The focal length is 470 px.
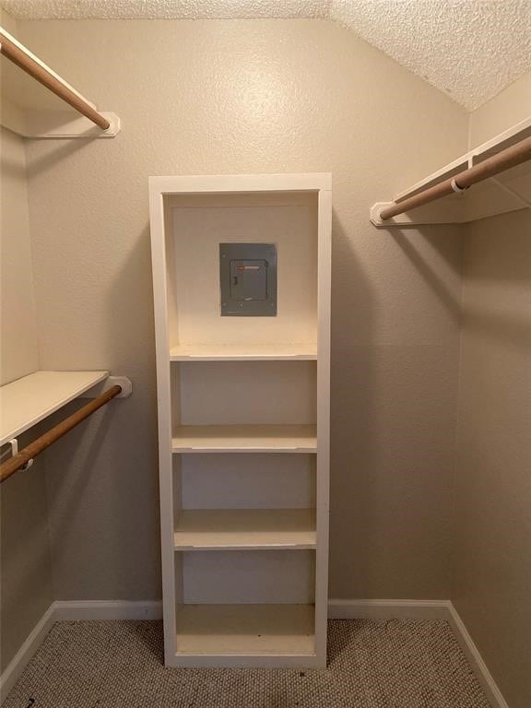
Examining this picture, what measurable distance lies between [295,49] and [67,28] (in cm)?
85

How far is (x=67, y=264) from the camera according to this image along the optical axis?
1852 mm

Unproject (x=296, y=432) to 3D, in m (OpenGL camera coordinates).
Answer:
(0.12, -0.30, -1.81)

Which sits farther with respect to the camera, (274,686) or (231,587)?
(231,587)

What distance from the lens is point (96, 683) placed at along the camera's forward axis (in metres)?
1.70

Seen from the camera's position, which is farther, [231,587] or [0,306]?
[231,587]

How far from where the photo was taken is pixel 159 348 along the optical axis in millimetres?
1622

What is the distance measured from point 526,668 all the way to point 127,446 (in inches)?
60.8

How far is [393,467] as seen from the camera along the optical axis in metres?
1.94

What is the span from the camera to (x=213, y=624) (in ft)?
6.18

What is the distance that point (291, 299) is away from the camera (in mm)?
1853

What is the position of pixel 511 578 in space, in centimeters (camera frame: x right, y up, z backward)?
(78, -71, -150)

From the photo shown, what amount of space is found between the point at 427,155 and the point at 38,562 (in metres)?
2.19

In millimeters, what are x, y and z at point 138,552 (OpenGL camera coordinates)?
(-534, -837, -1997)

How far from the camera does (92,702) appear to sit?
163 cm

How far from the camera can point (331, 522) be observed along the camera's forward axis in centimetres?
197

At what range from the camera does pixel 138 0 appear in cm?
164

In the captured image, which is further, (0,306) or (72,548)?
(72,548)

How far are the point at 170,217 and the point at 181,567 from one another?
140cm

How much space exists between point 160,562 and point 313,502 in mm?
696

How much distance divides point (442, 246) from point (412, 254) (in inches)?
4.6
